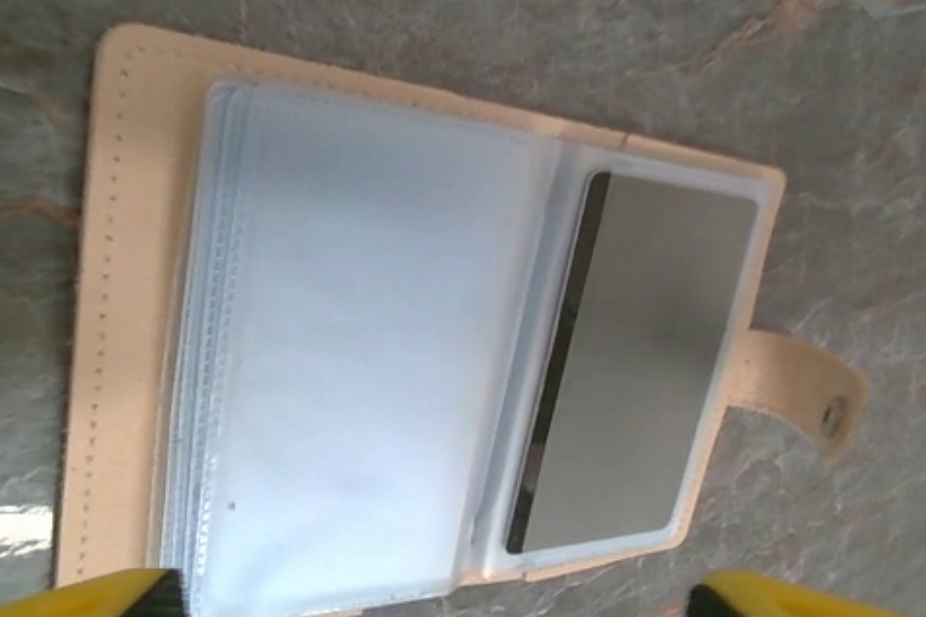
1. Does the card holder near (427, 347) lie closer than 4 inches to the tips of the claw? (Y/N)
Y
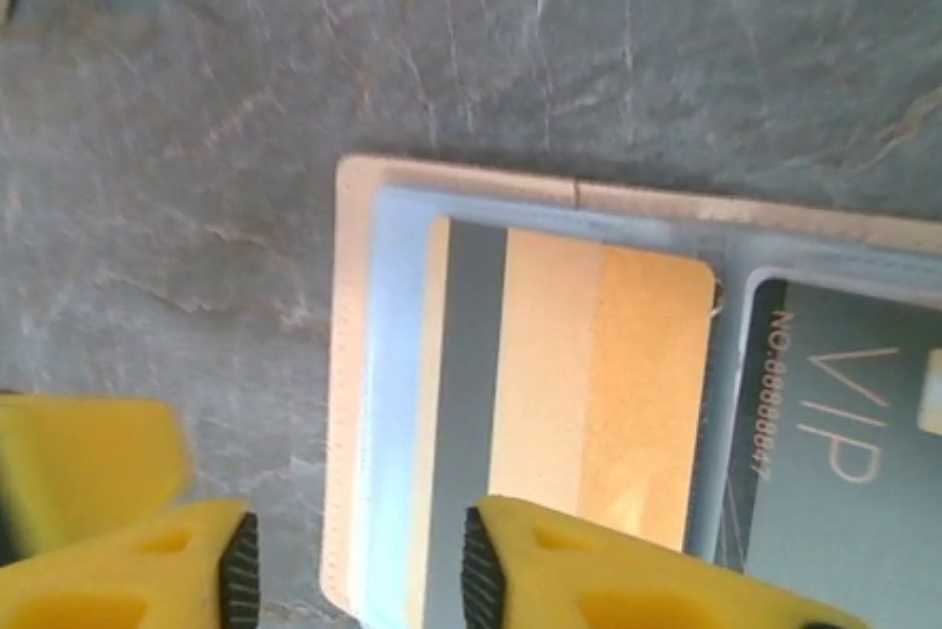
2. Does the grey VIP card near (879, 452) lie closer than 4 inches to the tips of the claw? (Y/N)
Y
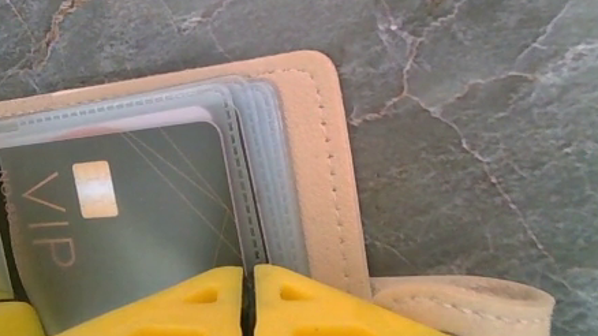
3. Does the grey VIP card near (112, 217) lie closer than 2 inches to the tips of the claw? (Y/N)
Y
